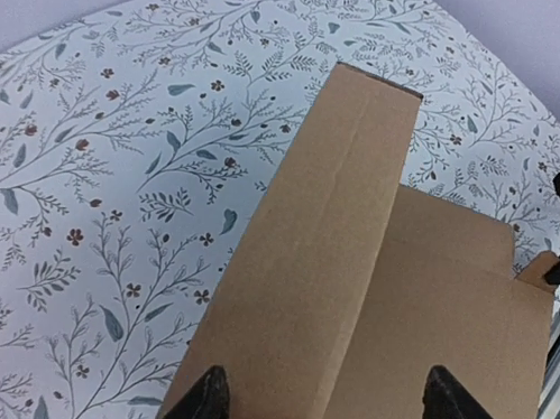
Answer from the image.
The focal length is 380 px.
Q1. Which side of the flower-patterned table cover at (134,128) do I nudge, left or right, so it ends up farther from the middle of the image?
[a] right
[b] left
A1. a

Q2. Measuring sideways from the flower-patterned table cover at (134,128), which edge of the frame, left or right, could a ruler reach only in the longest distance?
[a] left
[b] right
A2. b

